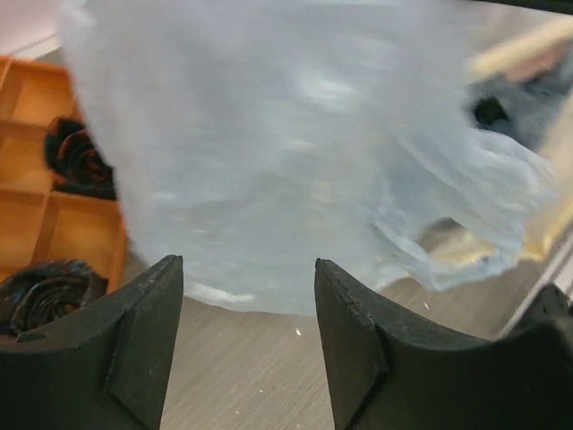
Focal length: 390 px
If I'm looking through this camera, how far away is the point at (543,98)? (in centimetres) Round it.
Looks like 53 cm.

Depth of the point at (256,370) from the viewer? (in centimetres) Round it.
About 45 cm.

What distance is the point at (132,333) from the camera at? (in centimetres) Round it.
8 cm from the camera.

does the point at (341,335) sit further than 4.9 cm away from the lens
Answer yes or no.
yes

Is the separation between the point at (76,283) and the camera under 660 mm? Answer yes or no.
yes

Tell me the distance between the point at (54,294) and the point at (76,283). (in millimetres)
Best guess: 27 mm.

